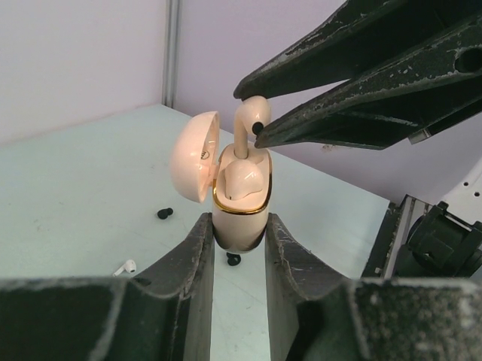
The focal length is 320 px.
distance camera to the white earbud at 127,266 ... 43.8 cm
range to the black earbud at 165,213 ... 54.5 cm
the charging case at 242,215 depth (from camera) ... 11.5 cm
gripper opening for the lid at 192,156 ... 1.7 cm
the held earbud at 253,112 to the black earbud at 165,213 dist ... 45.1 cm
